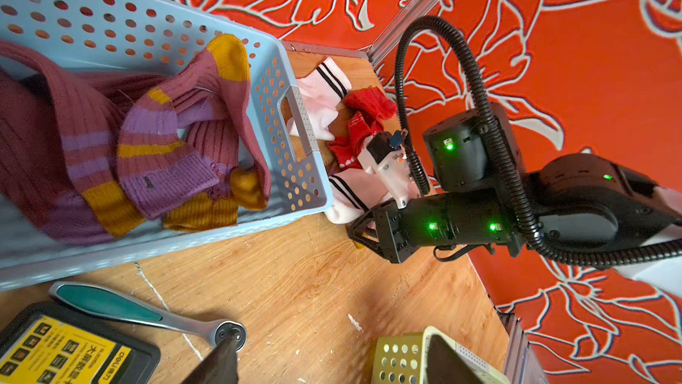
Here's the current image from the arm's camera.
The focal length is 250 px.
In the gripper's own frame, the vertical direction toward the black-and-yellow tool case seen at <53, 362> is down.
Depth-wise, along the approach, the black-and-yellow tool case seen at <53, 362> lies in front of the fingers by 39 millimeters.
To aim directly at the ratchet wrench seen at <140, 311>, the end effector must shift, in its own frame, down.
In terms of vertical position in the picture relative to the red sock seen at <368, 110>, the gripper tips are further down.
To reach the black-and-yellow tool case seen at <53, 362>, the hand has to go left.
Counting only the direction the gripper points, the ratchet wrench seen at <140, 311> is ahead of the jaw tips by 85 millimeters.
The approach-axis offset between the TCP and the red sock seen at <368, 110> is 421 millimeters.
